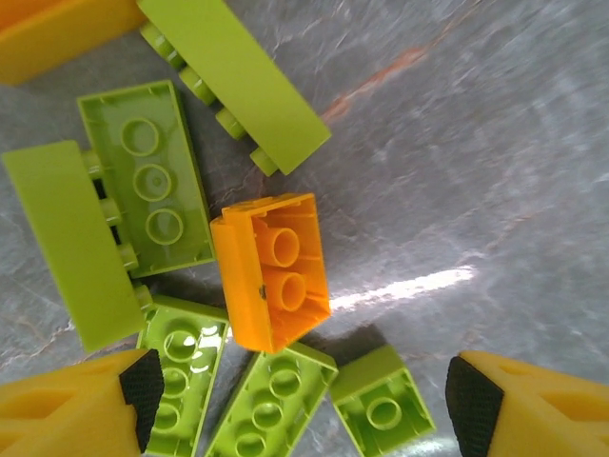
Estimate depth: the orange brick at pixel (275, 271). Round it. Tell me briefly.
The orange brick at pixel (275, 271) has a depth from the camera of 13 cm.

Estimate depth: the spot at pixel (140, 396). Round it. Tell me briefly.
The spot at pixel (140, 396) has a depth from the camera of 8 cm.

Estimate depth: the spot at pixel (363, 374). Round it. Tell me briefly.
The spot at pixel (363, 374) has a depth from the camera of 15 cm.

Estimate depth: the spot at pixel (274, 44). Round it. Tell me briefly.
The spot at pixel (274, 44) has a depth from the camera of 14 cm.

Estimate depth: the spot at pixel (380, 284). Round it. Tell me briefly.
The spot at pixel (380, 284) has a depth from the camera of 16 cm.

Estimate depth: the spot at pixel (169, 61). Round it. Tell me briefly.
The spot at pixel (169, 61) has a depth from the camera of 11 cm.

